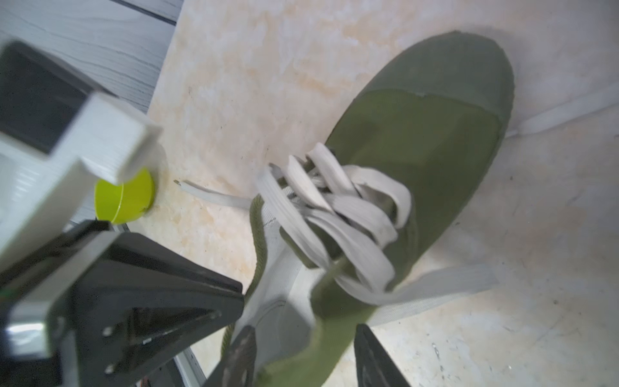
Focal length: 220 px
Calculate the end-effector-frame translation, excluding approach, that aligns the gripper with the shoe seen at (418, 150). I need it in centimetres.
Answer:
6 centimetres right and 6 centimetres up.
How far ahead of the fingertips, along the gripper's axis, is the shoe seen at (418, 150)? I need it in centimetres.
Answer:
5 centimetres.
